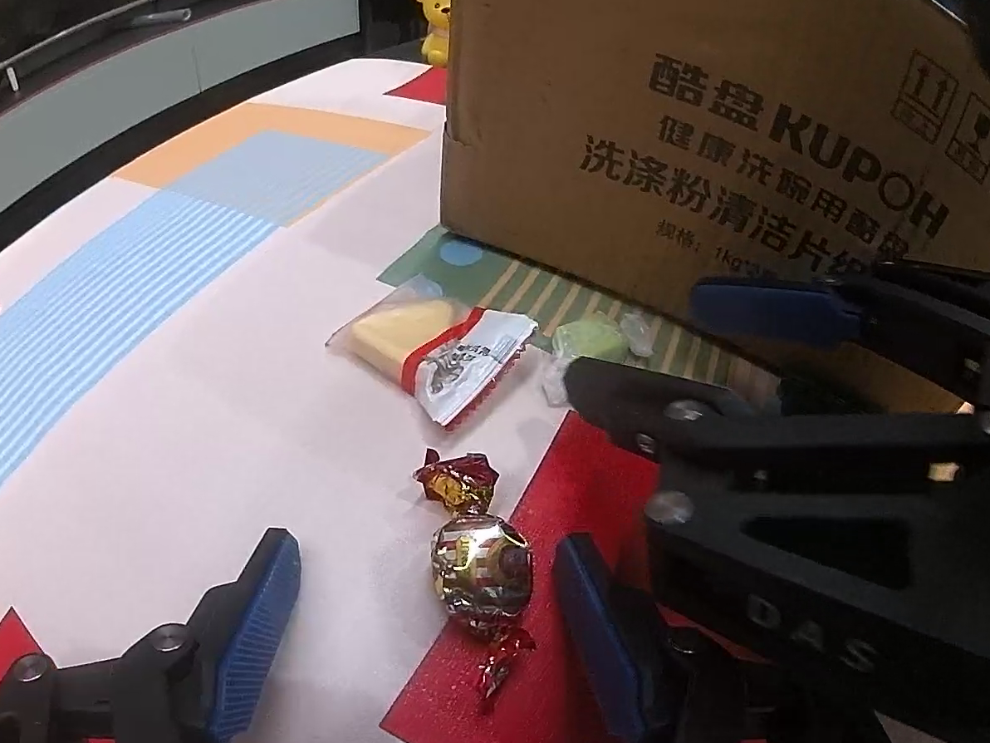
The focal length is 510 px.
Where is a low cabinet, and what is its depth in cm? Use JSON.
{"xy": [142, 68], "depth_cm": 84.0}
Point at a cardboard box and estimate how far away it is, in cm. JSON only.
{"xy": [682, 93], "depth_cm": 11.1}
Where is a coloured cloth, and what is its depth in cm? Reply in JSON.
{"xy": [142, 361], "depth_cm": 16.3}
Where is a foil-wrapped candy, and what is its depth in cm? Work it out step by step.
Pixel: (482, 577)
Edge pixels: (434, 581), (533, 563)
Size in the image = √((533 − 434)² + (581 − 563)²) = 101 px
Actual size ≈ 2.2 cm
Distance from the camera = focal length × actual size / size in the image = 510 × 2.2 / 101 = 11.1 cm
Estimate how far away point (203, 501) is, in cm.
13.2
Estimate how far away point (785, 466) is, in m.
0.069
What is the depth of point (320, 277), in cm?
19.0
